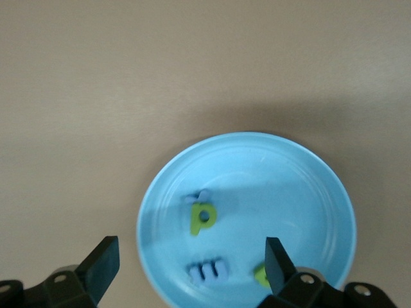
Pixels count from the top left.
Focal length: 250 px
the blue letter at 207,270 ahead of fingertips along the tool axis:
8 centimetres.
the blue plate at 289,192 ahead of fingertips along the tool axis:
8 centimetres.
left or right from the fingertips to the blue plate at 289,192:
Right.
